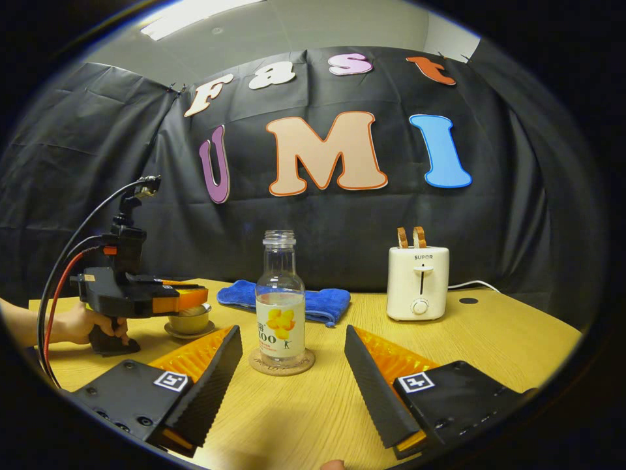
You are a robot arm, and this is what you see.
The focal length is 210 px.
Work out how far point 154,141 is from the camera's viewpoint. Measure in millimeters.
837 mm, roughly.
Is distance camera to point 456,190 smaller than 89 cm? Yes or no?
yes
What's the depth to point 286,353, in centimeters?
Its depth is about 23.6 cm.
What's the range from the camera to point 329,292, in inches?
Around 22.3 in.
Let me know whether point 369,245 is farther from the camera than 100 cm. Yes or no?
no
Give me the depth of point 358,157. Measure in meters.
I'd estimate 0.630 m.
